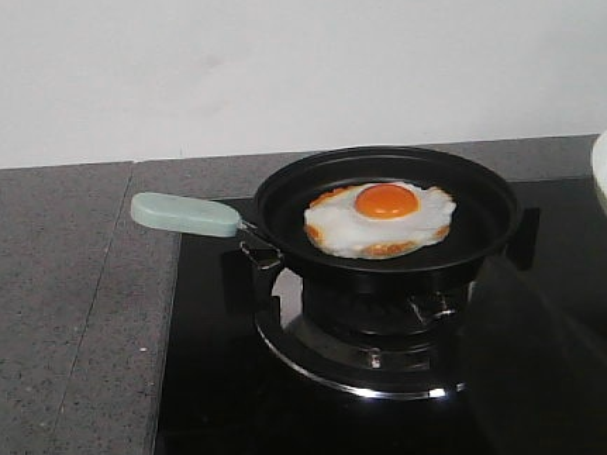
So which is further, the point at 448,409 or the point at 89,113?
the point at 89,113
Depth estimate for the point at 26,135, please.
around 691 millimetres
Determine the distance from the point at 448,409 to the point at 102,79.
around 453 millimetres
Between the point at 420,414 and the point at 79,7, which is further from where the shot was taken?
the point at 79,7
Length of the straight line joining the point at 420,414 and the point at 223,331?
around 141 millimetres
